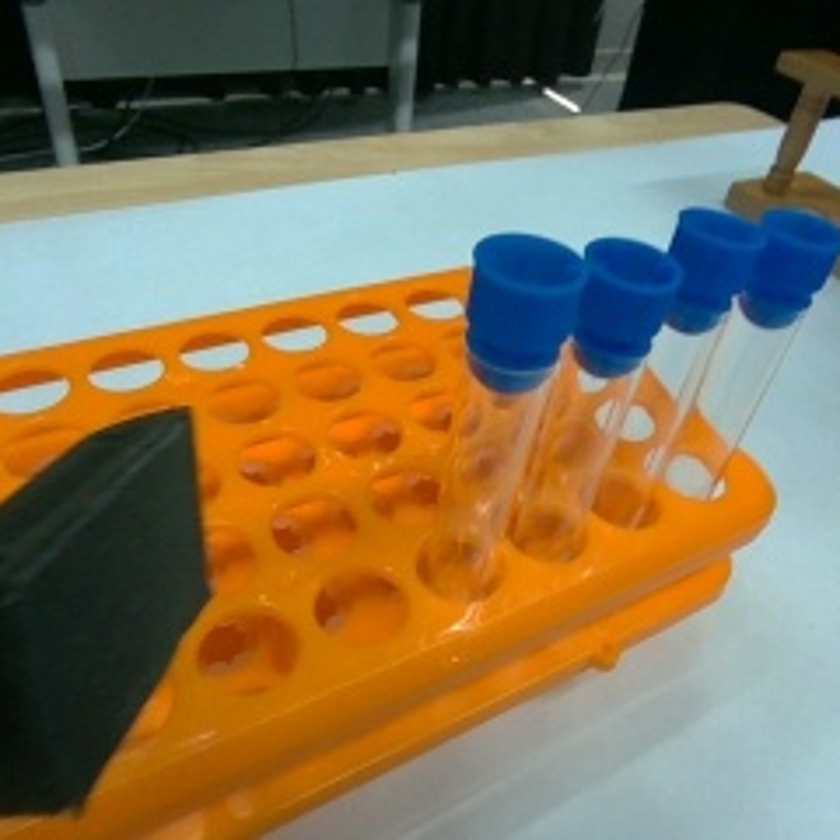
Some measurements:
Query: Tell me the width of the blue cap @ (526, 271) in the real world.
Result: 0.015 metres
Query: For this image, determine the depth of the orange rack @ (337, 666).
Options: 0.065 metres | 0.031 metres | 0.137 metres
Result: 0.137 metres
Query: What's the straight distance from the blue cap @ (526, 271) over to the orange rack @ (337, 666)?
Options: 0.078 metres | 0.051 metres
Result: 0.078 metres
